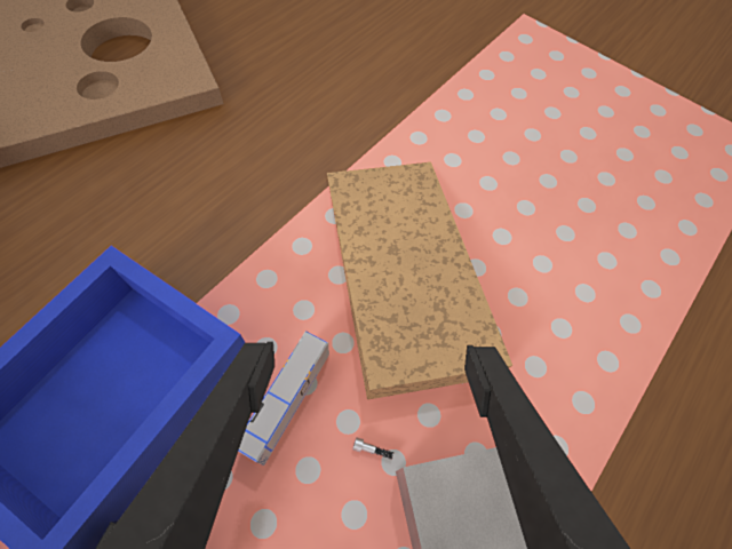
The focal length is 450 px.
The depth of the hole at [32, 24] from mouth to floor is 4 mm.
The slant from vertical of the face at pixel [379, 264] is 81°.
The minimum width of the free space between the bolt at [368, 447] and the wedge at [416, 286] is 19 mm.
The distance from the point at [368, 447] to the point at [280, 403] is 47 mm.
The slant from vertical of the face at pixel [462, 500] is 69°.
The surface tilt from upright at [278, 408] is 89°.
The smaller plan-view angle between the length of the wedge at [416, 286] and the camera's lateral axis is 80°.
